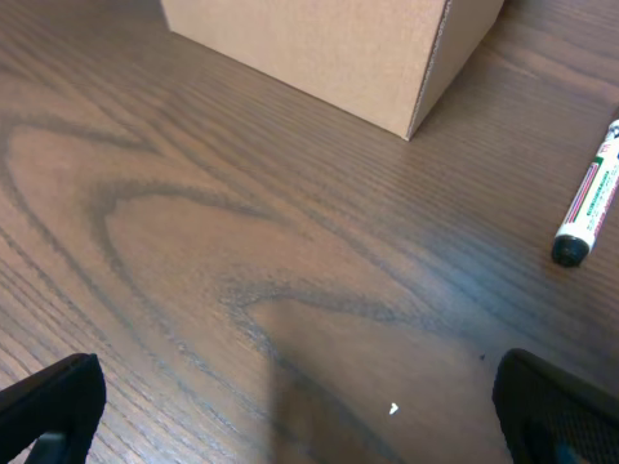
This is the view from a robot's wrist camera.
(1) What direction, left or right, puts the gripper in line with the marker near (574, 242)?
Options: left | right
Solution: right
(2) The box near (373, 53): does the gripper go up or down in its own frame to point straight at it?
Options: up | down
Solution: up
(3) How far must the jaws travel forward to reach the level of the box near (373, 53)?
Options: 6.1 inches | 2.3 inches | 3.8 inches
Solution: 6.1 inches
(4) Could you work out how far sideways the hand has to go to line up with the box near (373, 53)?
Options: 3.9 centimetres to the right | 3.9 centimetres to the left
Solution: 3.9 centimetres to the right
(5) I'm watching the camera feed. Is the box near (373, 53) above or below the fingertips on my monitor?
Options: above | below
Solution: above
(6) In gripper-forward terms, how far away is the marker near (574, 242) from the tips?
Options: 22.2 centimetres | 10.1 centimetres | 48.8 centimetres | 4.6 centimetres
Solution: 10.1 centimetres
